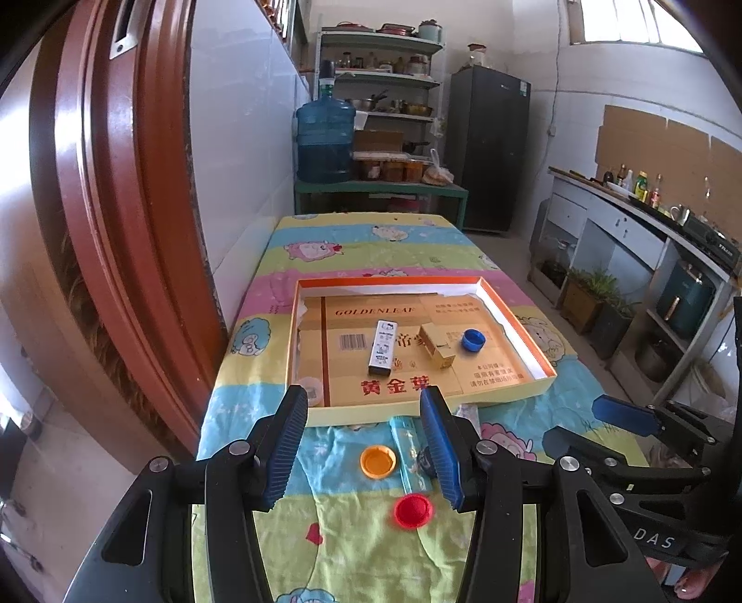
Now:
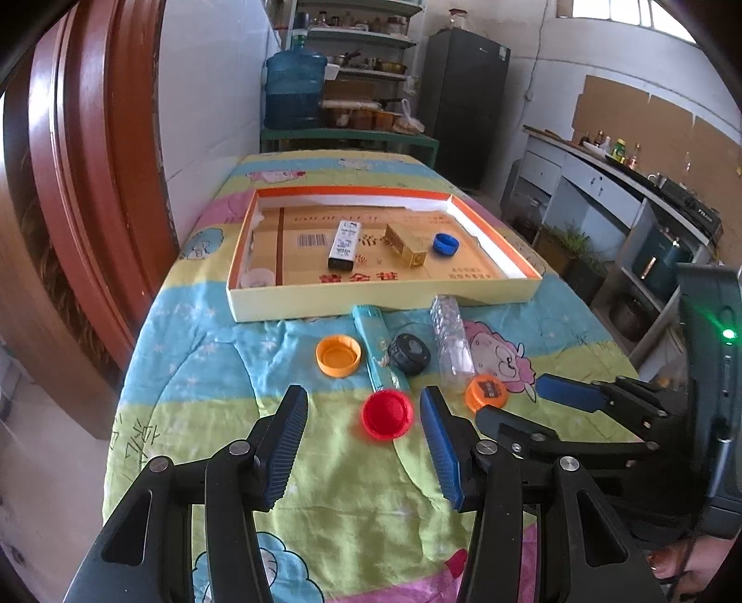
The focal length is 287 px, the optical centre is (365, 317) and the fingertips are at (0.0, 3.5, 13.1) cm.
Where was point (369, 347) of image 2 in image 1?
[403, 456]
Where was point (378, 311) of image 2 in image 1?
[410, 420]
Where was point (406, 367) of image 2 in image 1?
[430, 472]
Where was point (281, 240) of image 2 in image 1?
[325, 341]
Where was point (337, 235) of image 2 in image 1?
[376, 339]
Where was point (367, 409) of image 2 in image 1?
[399, 507]
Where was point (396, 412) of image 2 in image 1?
[420, 508]
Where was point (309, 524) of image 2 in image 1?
[352, 584]
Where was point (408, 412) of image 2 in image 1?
[429, 509]
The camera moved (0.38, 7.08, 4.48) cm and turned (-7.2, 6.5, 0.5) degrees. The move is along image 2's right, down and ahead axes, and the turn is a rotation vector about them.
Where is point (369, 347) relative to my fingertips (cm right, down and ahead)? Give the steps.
In image 1: (403, 456)
Lens distortion: too large to triangulate
Depth ≈ 19.9 cm
Right of the camera = (x - centre x) × depth / focal length = (369 - 365) × 19.9 / 287 = 0.3 cm
Down from the camera = (y - centre y) × depth / focal length = (347 - 317) × 19.9 / 287 = 2.1 cm
Offset = (right, down, depth) - fingertips = (0.3, 2.1, 19.9) - (0.0, 3.5, 13.1) = (0.3, -1.4, 6.8) cm
Between the fingers? no
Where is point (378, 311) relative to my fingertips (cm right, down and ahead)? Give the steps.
In image 1: (410, 420)
Lens distortion: too large to triangulate
Depth ≈ 22.9 cm
Right of the camera = (x - centre x) × depth / focal length = (378 - 365) × 22.9 / 287 = 1.0 cm
Down from the camera = (y - centre y) × depth / focal length = (311 - 317) × 22.9 / 287 = -0.5 cm
Offset = (right, down, depth) - fingertips = (1.0, -0.5, 22.9) - (0.0, 3.5, 13.1) = (1.0, -4.0, 9.8) cm
Between the fingers? no
